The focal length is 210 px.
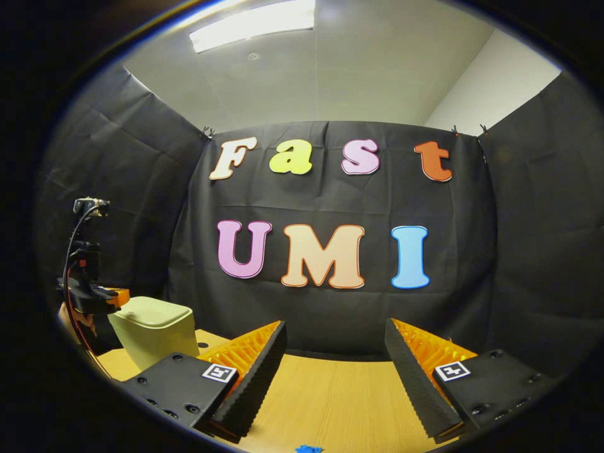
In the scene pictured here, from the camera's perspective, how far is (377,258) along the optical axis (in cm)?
80.2

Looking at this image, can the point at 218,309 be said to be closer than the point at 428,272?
No

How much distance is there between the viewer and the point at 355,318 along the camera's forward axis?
0.765m

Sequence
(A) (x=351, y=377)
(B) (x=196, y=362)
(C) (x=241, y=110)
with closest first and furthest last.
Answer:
1. (B) (x=196, y=362)
2. (A) (x=351, y=377)
3. (C) (x=241, y=110)

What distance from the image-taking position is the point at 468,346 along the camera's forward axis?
555 millimetres

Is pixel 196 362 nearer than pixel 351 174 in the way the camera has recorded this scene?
Yes

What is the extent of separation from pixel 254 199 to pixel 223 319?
0.749m

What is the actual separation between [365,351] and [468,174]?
3.534ft

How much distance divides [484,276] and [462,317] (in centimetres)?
23.1

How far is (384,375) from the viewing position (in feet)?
1.646

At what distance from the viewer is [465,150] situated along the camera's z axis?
2.605 ft

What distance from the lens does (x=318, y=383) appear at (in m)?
0.492

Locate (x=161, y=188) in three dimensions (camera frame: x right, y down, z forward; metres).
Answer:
(-0.896, -0.293, 1.071)

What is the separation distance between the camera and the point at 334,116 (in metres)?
2.196

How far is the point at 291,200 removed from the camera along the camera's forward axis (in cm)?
101.1

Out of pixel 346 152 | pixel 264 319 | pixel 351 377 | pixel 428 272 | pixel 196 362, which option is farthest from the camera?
pixel 346 152

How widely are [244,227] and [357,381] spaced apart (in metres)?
0.929

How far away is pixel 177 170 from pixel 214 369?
1453mm

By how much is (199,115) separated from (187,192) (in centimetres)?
143.1

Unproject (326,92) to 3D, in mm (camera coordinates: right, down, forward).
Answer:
(185, -1635, 1776)

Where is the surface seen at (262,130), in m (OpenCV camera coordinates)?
(-0.282, -0.722, 1.233)

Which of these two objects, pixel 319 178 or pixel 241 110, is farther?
pixel 241 110

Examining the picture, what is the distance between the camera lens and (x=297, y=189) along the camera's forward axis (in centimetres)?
102.4
